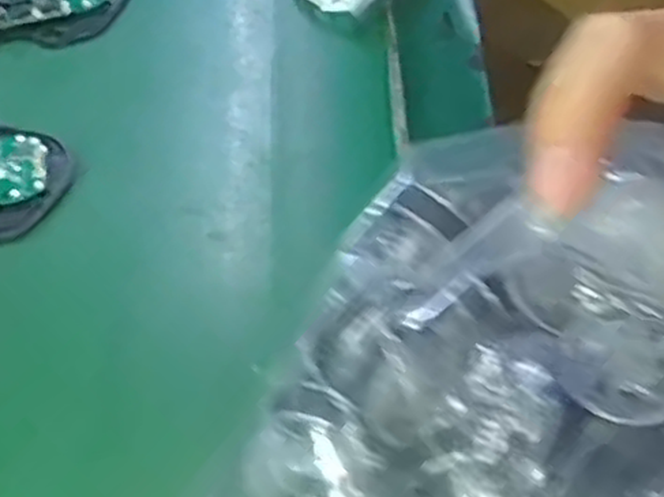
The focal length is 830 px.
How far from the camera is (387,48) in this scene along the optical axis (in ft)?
1.670

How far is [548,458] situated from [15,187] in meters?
0.350

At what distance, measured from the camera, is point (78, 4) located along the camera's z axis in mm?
511

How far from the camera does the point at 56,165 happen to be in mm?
455

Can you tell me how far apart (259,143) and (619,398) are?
0.329m

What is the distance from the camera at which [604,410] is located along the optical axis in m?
0.173

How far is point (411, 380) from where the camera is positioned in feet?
0.591

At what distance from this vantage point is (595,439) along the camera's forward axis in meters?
0.172

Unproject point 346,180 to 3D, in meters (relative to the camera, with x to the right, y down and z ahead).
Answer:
(0.007, -0.039, 0.461)

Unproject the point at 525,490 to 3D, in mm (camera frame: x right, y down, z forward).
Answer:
(37, 46, 174)

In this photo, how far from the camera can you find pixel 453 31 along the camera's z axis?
1.702 feet

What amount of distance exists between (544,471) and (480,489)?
0.042 feet

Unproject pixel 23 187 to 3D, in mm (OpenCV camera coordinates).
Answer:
(-170, -33, 441)

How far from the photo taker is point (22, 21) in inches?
19.78

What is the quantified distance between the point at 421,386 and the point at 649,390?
43 millimetres

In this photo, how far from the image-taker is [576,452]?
0.173m
